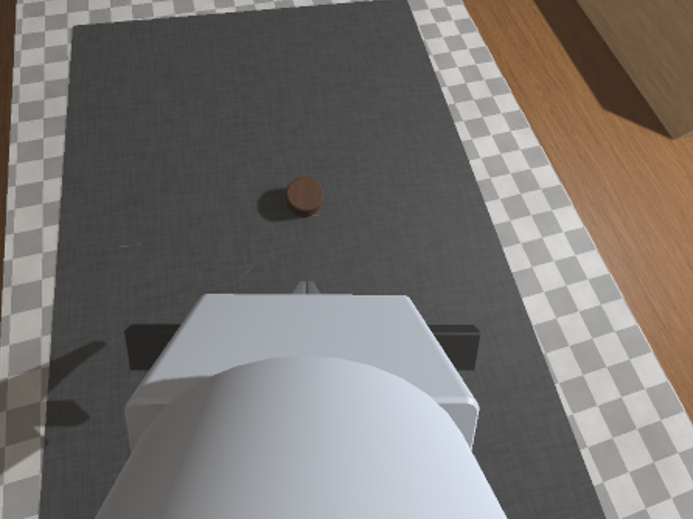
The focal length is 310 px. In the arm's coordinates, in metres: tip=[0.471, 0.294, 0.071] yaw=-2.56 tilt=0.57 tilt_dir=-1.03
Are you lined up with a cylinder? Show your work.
Cylinder: pixel (305, 196)
Going straight down, the gripper lands at: (302, 299)
Gap right in the picture ≈ 0.000 m
Gap up in the picture ≈ 0.087 m
Picture right, in the arm's axes = (cos(yaw), sin(yaw)) = (cos(-2.56), sin(-2.56)) = (-0.836, -0.549)
Picture up, in the arm's axes = (-sin(yaw), cos(yaw)) = (0.549, -0.836)
Move = gap right × picture right + gap up × picture up = 0.000 × (-0.836, -0.549) + 0.087 × (0.549, -0.836) = (0.048, -0.073) m
Target = tip + move = (0.471, 0.294) + (0.048, -0.073) = (0.519, 0.221) m
Distance to move = √(0.048² + (-0.073)²) = 0.087 m
Lined up (within 0.02 m)? 0.087 ≥ 0.02, so no
